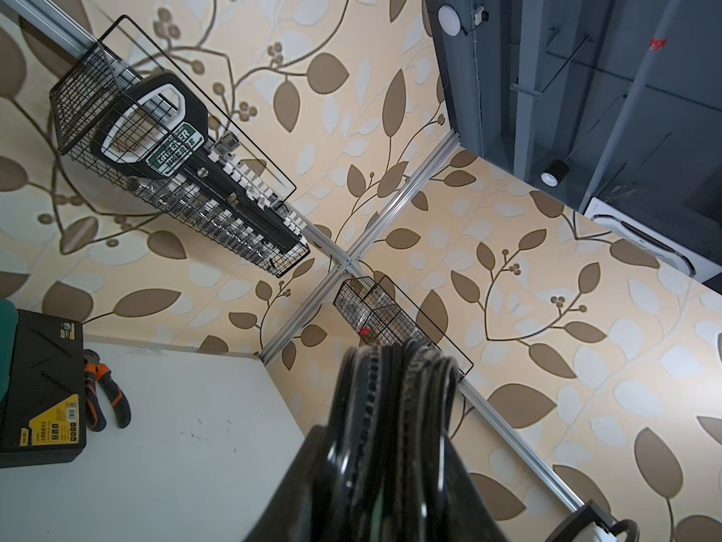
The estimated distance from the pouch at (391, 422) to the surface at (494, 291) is 810 millimetres.
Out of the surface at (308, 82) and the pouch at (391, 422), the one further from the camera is the surface at (308, 82).
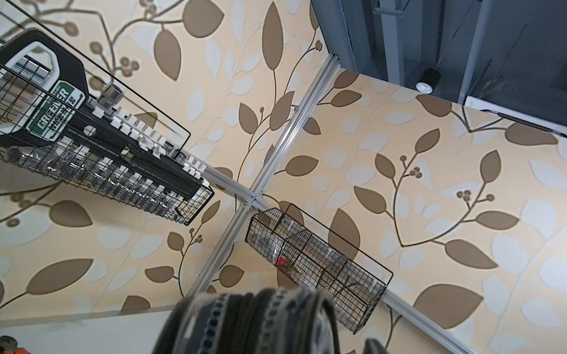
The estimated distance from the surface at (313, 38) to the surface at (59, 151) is 756 millimetres.
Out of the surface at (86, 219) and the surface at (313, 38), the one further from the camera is the surface at (313, 38).
